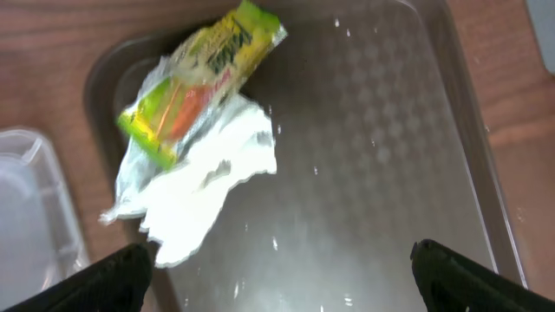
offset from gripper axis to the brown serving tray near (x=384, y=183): 9.2 centimetres to the right; 5.6 centimetres down
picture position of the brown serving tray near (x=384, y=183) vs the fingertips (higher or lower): higher
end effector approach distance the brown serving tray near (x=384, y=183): 13.9 centimetres
